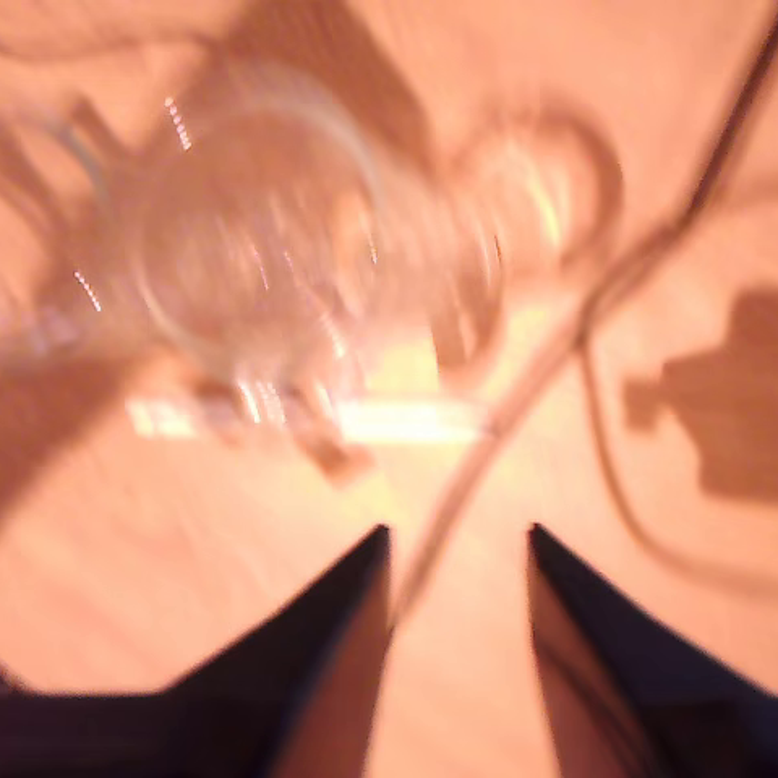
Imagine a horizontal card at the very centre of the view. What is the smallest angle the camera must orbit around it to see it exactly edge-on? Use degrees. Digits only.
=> 67
